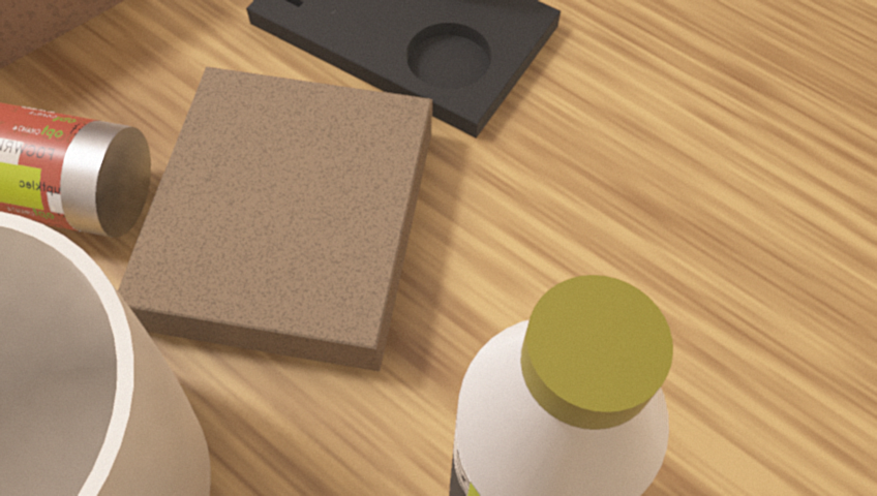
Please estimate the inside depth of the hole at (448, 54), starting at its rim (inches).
0.4 inches
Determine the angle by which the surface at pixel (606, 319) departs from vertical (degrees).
90 degrees
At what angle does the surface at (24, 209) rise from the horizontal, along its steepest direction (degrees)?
79 degrees
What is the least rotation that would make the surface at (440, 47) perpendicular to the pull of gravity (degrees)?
0 degrees
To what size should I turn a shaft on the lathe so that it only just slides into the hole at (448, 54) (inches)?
1.7 inches
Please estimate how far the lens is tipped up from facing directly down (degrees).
28 degrees
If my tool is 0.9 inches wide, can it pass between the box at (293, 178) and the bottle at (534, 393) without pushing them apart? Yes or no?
Yes
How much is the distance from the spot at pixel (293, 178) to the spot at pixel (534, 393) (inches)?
8.1 inches
